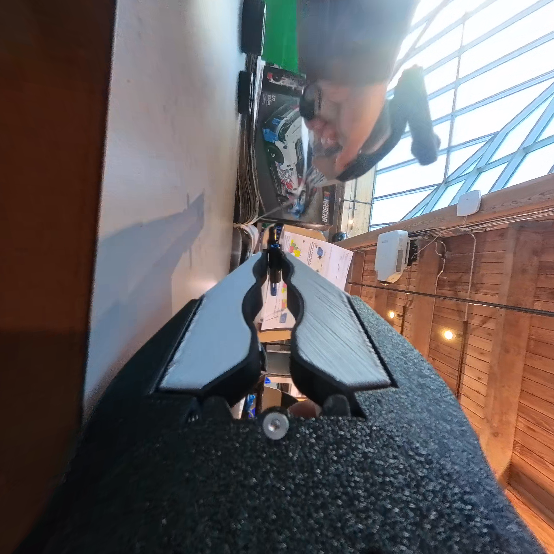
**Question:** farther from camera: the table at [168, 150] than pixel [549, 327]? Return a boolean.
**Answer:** false

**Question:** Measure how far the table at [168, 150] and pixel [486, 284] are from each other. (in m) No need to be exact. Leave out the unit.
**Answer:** 3.75

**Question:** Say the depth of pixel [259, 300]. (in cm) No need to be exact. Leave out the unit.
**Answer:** 11

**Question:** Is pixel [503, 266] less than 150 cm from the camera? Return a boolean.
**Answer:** false

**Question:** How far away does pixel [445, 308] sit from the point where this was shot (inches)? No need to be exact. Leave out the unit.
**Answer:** 132

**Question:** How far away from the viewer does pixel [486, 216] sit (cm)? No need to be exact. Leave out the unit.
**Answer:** 230

